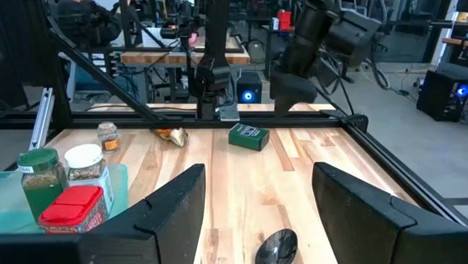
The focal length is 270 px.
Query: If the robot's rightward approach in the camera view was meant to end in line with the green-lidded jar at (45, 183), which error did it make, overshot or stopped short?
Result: overshot
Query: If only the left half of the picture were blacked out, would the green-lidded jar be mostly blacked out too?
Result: yes
